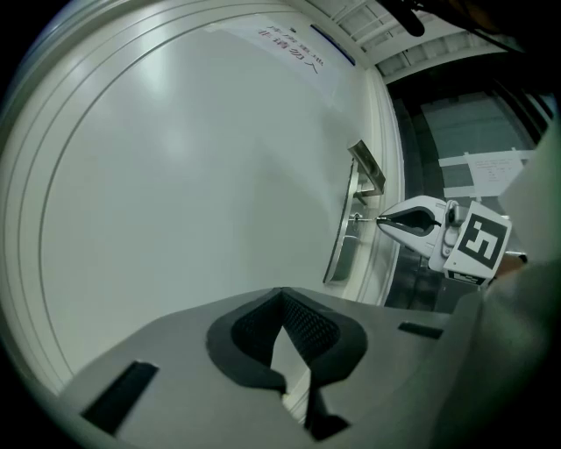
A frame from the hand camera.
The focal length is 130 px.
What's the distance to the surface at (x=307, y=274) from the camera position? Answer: About 20.0 centimeters.
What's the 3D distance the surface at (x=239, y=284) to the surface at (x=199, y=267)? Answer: My estimate is 5.1 centimeters.
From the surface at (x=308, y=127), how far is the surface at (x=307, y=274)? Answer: The distance is about 24.4 centimeters.
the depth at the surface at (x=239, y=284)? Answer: Depth: 14.7 centimeters.
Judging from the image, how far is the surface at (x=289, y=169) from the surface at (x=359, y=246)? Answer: It's about 22.1 centimeters.
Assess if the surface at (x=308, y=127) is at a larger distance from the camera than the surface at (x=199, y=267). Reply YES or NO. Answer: YES
